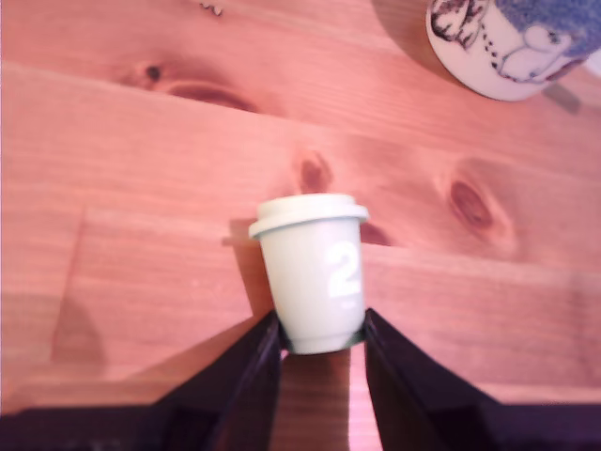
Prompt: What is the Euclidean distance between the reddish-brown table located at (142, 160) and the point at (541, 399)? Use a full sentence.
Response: distance from the reddish-brown table located at (142, 160) to the point at (541, 399) is roughly 162 mm

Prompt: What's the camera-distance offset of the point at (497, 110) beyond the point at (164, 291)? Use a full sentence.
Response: Behind the point at (164, 291), at a greater camera distance, sits the point at (497, 110), by 68 mm.

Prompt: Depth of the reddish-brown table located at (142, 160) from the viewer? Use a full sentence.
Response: The reddish-brown table located at (142, 160) appears at a camera distance of 143 mm.

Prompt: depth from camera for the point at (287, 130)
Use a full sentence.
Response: The range from the camera to the point at (287, 130) is 163 mm.

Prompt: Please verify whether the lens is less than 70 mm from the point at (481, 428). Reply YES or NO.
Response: YES

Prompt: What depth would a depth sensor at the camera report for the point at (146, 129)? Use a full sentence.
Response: From the look of it, the point at (146, 129) is 147 mm from the camera.

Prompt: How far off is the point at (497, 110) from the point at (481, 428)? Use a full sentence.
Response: The estimated distance from the point at (497, 110) to the point at (481, 428) is 178 mm.

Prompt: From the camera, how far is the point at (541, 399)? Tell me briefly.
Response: The point at (541, 399) is at a depth of 153 mm.

